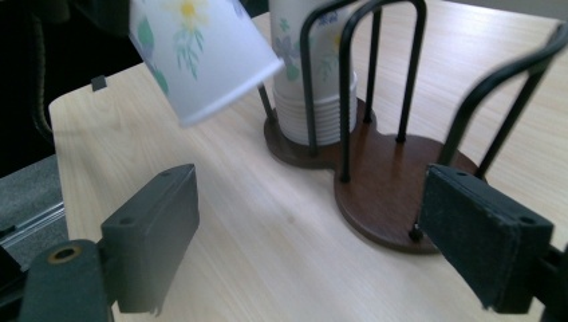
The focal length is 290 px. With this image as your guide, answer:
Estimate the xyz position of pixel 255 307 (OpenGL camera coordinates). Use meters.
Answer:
(-0.017, -0.090, -0.178)

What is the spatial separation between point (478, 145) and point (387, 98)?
10.0 cm

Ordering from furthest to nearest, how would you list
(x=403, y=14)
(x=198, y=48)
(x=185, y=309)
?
(x=403, y=14) → (x=185, y=309) → (x=198, y=48)

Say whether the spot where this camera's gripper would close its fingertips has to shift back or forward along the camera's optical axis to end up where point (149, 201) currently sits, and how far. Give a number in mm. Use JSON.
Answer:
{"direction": "back", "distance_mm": 48}

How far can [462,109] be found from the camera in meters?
0.11

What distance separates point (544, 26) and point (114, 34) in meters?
0.48

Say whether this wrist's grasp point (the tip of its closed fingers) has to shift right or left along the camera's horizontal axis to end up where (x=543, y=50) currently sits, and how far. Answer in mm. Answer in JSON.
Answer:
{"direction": "right", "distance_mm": 84}

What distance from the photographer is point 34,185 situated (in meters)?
1.30

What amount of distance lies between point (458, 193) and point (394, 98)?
10.10 inches

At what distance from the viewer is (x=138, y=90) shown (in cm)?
40.8

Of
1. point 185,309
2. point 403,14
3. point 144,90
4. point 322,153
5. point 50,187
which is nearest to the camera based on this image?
point 185,309

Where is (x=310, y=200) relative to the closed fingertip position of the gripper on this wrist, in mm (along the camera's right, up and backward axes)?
(12, -25, -117)

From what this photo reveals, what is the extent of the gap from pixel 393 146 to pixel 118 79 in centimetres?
41.6

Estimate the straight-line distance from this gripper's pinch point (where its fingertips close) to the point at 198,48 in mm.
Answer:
78

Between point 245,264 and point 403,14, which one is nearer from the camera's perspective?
point 245,264

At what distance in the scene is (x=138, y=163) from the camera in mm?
295

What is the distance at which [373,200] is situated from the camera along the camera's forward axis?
208mm

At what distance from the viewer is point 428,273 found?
0.583 ft

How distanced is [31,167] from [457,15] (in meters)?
1.80

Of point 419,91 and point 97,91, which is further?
point 97,91

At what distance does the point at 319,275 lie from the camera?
18.6cm

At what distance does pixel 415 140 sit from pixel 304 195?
0.10m

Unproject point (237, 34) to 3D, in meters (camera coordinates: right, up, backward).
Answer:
(-0.022, 0.060, -0.138)

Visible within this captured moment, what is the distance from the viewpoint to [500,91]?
29.0cm

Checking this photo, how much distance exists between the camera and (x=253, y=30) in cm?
14.7

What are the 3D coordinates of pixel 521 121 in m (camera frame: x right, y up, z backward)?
(0.212, 0.035, -0.257)

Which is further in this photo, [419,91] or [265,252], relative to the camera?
[419,91]
